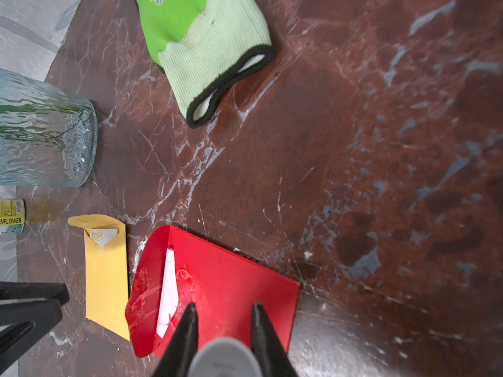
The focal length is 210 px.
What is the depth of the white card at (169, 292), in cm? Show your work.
Real size: about 6.2 cm
Opposite edges: (164, 334), (174, 260)
Size in pixels = sqrt((174 - 164)^2 + (334 - 260)^2) = 75 px
Depth = focal length * real size / size in pixels = 210 * 6.2 / 75 = 17.4 cm
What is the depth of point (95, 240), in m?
0.270
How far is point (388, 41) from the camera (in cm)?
9.8
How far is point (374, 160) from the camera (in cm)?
10.0
